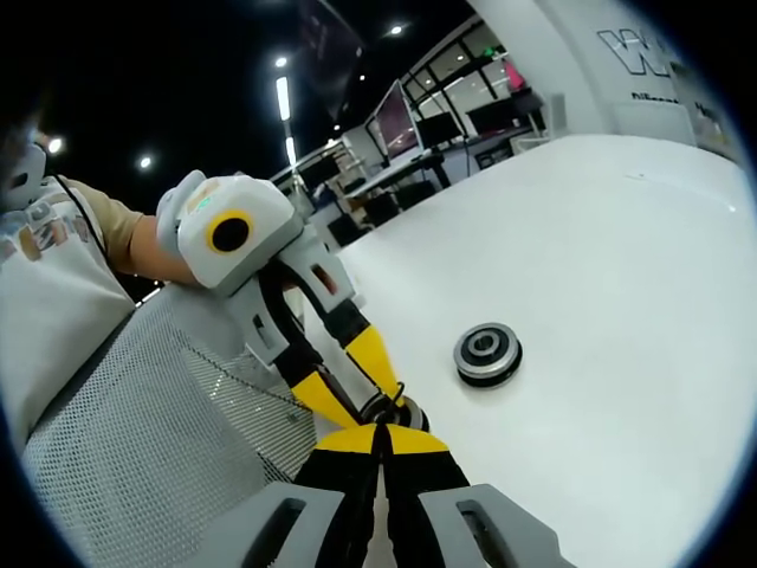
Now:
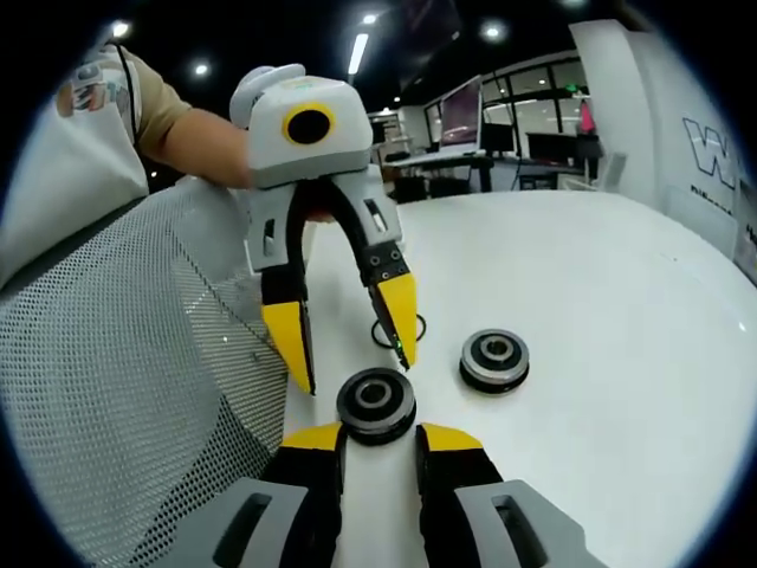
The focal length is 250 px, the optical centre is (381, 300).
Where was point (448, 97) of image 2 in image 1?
[379, 110]
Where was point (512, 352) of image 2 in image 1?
[499, 341]
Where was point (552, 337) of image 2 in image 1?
[539, 311]
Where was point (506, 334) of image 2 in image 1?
[490, 326]
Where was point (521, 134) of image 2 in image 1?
[461, 115]
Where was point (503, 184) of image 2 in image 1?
[458, 173]
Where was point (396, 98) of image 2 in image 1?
[336, 127]
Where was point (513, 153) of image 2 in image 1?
[461, 136]
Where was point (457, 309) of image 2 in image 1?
[443, 318]
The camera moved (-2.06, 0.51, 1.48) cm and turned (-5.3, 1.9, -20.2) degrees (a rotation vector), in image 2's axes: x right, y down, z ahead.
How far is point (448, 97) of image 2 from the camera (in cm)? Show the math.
In image 1: (379, 110)
Lens distortion: too large to triangulate
Estimated depth ≈ 63.1 cm
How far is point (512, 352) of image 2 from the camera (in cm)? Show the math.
In image 1: (499, 341)
Lens distortion: too large to triangulate
Estimated depth ≈ 12.7 cm
